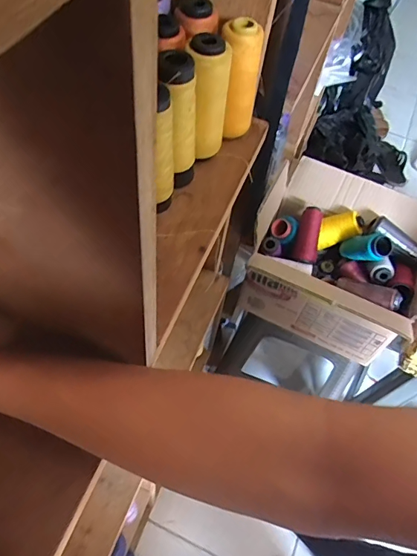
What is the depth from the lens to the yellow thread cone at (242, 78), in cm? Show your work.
Edges: (242, 16), (242, 136)
Physical size parallel to the image plane ≈ 11.9 cm
Apparent size = 136 − 16 = 120 px
Focal length ≈ 430 px
Distance = focal length × physical size / apparent size = 430 × 11.9 / 120 = 42.6 cm
